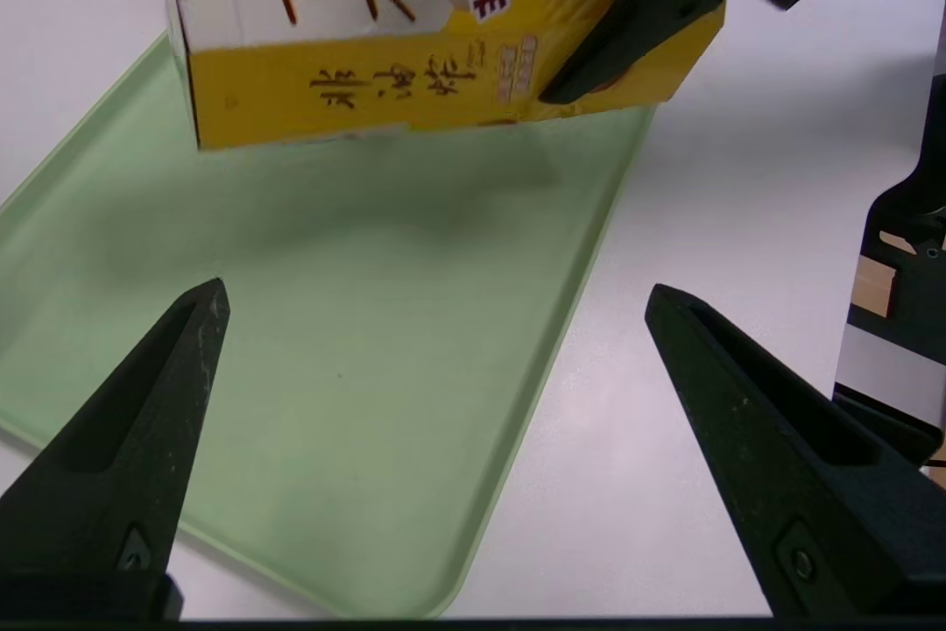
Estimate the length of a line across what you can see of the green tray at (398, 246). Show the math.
Real size ~ 27.1 cm
Opposite edges: (33, 173), (542, 381)
Size in pixels = sqrt((542 - 33)**2 + (381 - 173)**2) = 550 px
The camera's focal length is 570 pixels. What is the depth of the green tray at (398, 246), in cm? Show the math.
Depth = focal length * real size / size in pixels = 570 * 27.1 / 550 = 28.1 cm
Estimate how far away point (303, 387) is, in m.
0.261
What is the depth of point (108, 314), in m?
0.265
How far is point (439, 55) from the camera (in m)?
0.193
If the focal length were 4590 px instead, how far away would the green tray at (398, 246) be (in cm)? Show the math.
Depth = focal length * real size / size in pixels = 4590 * 27.1 / 550 = 226.2 cm
